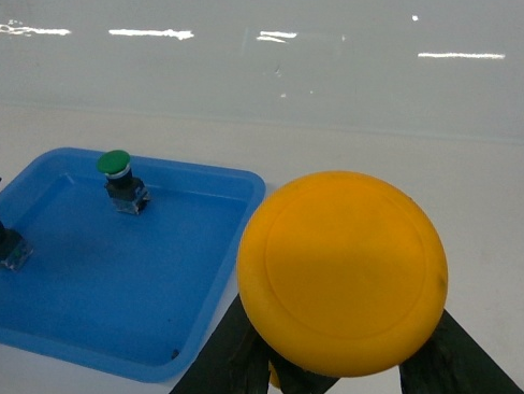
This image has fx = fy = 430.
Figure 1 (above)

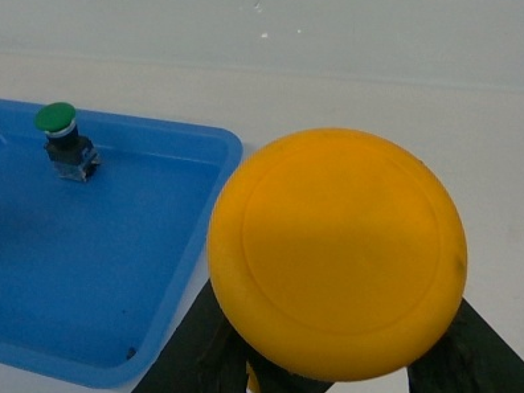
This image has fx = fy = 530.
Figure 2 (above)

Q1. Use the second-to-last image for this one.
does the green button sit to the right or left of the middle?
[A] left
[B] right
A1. [A]

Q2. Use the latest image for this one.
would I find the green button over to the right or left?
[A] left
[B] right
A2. [A]

